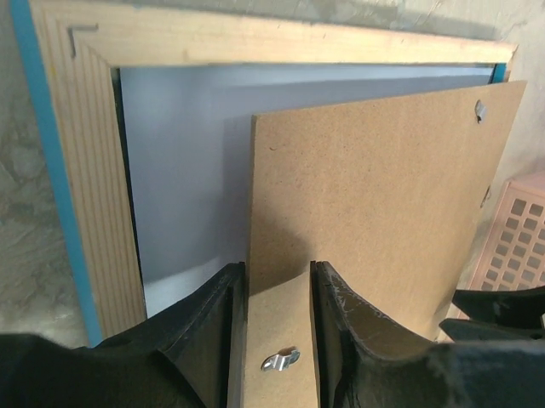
> is pixel x=79, y=111 behind pixel x=432, y=150 depth-wise
Write 1 for yes and 0 for no.
0
> Seen from the camera, which is farther off, pixel x=420, y=239 or pixel x=241, y=118?
pixel x=420, y=239
> quick q: pixel x=175, y=308 under 4 cm from the cam? Write 1 for yes and 0 for no.
0
